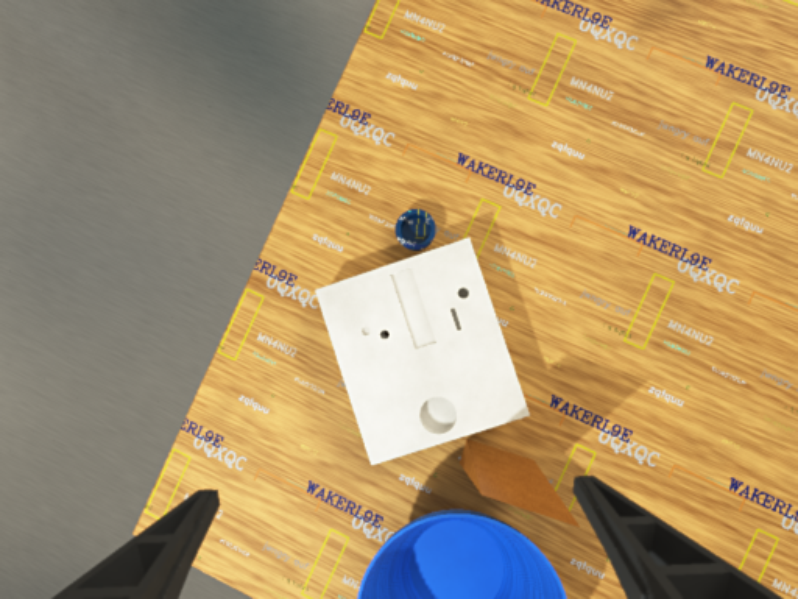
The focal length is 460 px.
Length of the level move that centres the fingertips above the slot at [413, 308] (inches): 2.1 inches
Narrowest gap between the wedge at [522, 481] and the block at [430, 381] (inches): 0.6 inches
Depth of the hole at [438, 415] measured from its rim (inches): 0.5 inches
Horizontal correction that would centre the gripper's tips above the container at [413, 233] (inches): 5.0 inches
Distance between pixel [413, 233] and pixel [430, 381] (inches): 5.6 inches
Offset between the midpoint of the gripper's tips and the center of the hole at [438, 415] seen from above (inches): 1.7 inches
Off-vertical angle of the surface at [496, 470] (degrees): 0°
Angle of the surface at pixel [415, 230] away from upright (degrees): 89°
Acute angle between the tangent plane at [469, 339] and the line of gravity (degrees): 89°
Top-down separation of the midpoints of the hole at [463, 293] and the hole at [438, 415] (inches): 4.3 inches
